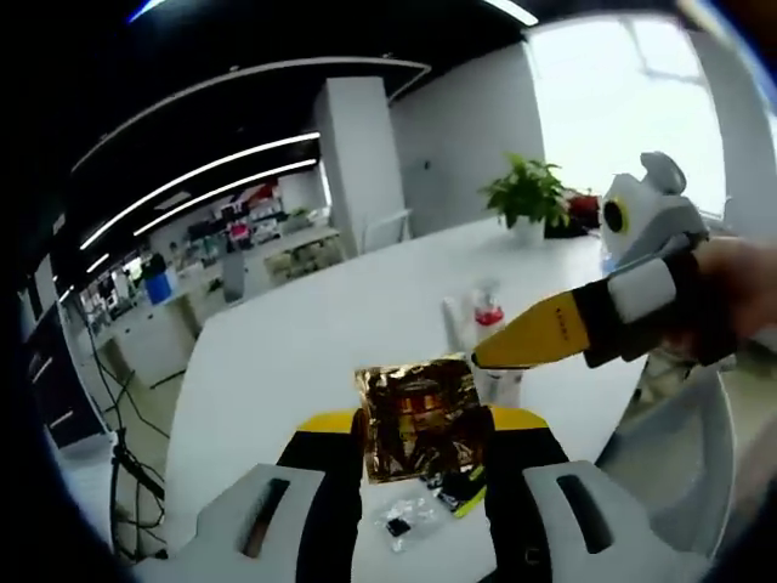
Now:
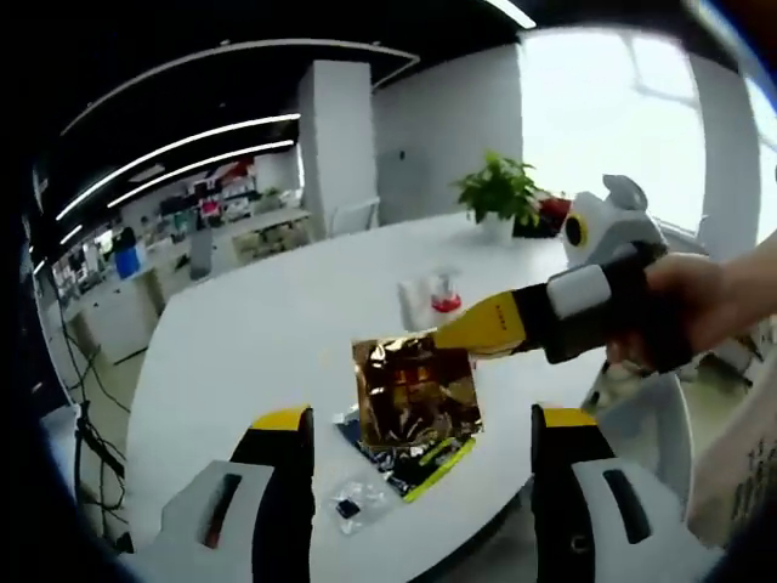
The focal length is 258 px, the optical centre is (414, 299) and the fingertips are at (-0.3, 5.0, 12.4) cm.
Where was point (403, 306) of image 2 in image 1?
[448, 323]
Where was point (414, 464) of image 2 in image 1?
[464, 479]
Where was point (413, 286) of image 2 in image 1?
[456, 300]
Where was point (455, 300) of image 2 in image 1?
[497, 312]
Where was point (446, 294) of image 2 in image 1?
[488, 306]
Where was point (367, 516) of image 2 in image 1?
[418, 533]
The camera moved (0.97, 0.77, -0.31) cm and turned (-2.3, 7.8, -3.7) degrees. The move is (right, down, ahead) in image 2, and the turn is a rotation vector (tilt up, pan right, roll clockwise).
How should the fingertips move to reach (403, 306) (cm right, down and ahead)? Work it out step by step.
Match in image 1: (448, 323)
Lens distortion: small
Corrected for the turn = (448, 323) rotated by (2.3, -7.8, 3.7) degrees = (411, 313)
Disparity in x = 411 - 403 = 8 px, too small to triangulate
Depth by eye ~ 28.6 cm
Right of the camera = (x - centre x) * depth / focal length = (403 - 414) * 28.6 / 258 = -1.2 cm
Down from the camera = (y - centre y) * depth / focal length = (306 - 299) * 28.6 / 258 = 0.8 cm
Offset = (right, down, depth) - fingertips = (-1.2, 0.8, 28.6) - (-0.3, 5.0, 12.4) = (-0.9, -4.2, 16.2) cm
Between the fingers? no
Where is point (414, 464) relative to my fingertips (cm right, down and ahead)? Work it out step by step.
Match in image 1: (464, 479)
Lens distortion: too large to triangulate
Depth by eye ~ 25.7 cm
Right of the camera ~ 0.0 cm
Down from the camera ~ 19.3 cm
Offset = (right, down, depth) - fingertips = (0.0, 19.3, 25.7) - (-0.3, 5.0, 12.4) = (0.3, 14.3, 13.3) cm
Between the fingers? no
